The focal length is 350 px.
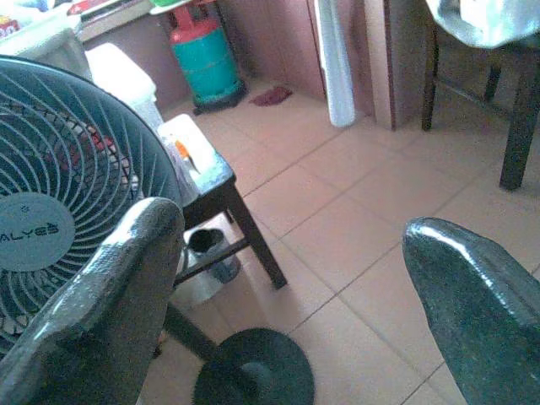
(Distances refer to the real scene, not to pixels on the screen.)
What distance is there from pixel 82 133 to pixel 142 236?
23.9 cm

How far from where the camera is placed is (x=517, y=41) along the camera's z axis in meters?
0.74

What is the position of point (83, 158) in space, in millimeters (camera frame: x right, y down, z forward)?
(-151, -36, 273)

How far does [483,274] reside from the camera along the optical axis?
0.07 m

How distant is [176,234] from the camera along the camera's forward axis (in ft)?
0.32

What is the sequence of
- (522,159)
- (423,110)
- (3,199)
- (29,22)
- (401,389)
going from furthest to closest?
(423,110) > (522,159) > (401,389) > (29,22) > (3,199)

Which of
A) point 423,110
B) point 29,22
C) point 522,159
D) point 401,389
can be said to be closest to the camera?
point 29,22

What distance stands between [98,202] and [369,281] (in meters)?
0.74

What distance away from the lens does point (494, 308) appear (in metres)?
0.06

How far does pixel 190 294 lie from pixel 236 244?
0.811 ft

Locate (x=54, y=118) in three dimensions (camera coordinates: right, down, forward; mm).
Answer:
(-165, -64, 259)

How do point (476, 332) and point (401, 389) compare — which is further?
point (401, 389)

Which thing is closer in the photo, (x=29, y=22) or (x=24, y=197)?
(x=24, y=197)

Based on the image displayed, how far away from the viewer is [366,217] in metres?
1.02

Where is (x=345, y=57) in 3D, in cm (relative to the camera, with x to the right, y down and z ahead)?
(26.0, -51.7, 121.8)

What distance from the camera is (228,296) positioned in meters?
0.96

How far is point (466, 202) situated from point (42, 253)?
99.7 centimetres

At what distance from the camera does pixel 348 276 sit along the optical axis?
0.90m

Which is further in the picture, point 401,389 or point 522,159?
point 522,159

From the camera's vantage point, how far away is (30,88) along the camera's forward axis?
0.25 meters

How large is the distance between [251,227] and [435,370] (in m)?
0.49

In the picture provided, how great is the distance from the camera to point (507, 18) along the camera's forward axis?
0.72m

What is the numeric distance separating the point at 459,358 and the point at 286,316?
0.84 meters
